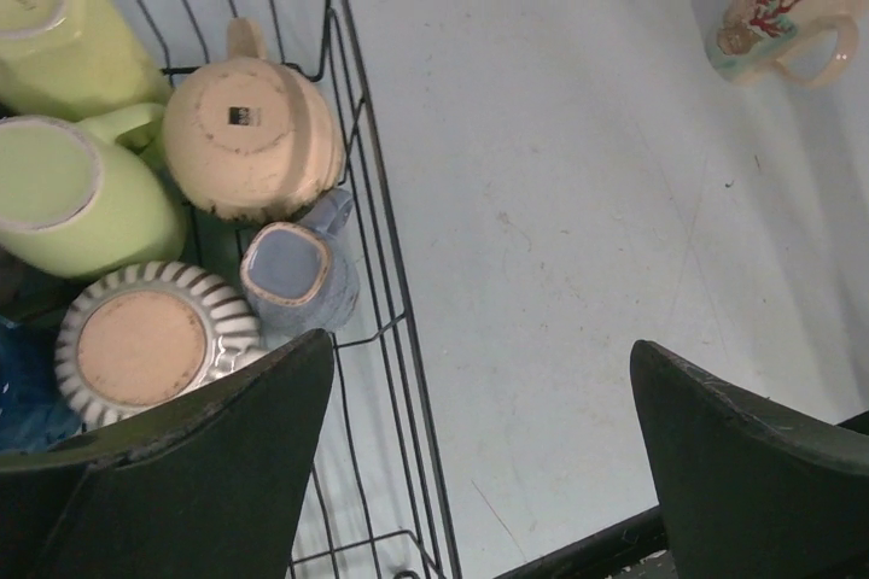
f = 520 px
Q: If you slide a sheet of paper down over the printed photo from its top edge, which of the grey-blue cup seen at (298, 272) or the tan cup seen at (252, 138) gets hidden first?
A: The tan cup.
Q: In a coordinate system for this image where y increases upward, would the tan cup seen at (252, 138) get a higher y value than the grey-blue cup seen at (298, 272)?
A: Yes.
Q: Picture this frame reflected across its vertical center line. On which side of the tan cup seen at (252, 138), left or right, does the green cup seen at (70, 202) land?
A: Right.
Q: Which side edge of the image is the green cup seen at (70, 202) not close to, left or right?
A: Right.
